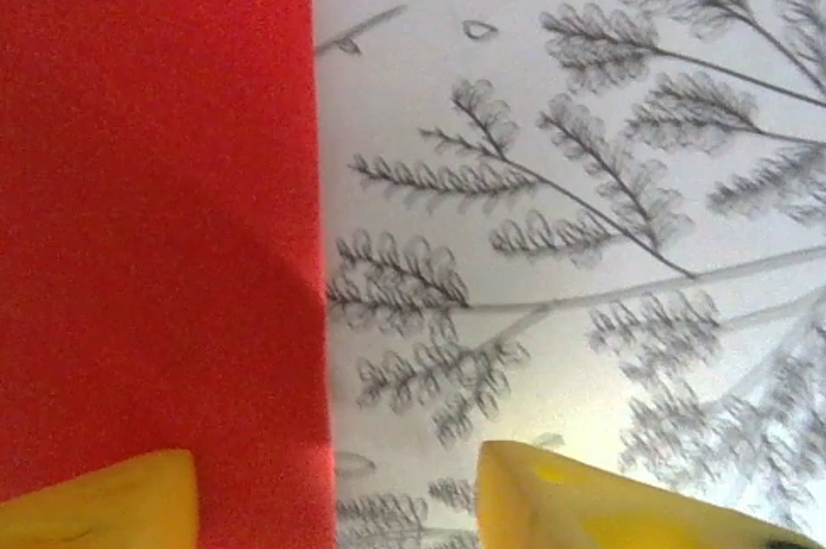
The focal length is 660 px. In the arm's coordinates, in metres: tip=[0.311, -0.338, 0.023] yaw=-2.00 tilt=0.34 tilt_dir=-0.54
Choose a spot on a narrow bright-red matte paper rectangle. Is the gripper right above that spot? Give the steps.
Narrow bright-red matte paper rectangle: at (31, 166)
Spot straight below the gripper: (336, 466)
Gap right in the picture ~ -0.041 m
Gap up in the picture ~ 0.045 m
Picture right, in the arm's axes = (cos(yaw), sin(yaw)) = (cos(-2.00), sin(-2.00)) = (-0.416, -0.909)
Picture up, in the arm's axes = (-sin(yaw), cos(yaw)) = (0.909, -0.416)
Move = gap right * picture right + gap up * picture up = -0.041 * (-0.416, -0.909) + 0.045 * (0.909, -0.416) = (0.058, 0.019) m
Target = tip + move = (0.311, -0.338) + (0.058, 0.019) = (0.369, -0.319) m
Length of the move = sqrt(0.058**2 + 0.019**2) = 0.061 m
Lined up (within 0.02 m)? 0.061 >= 0.02, so no
